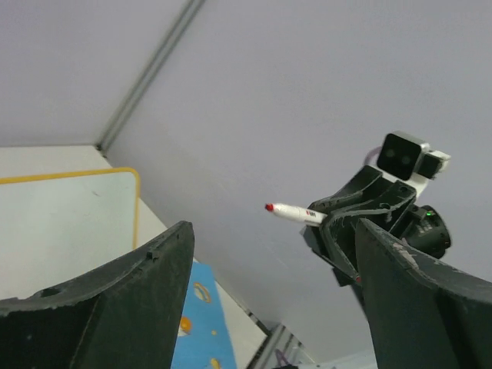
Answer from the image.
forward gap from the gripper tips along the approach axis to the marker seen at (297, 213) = 1.7 inches
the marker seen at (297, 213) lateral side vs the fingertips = Right
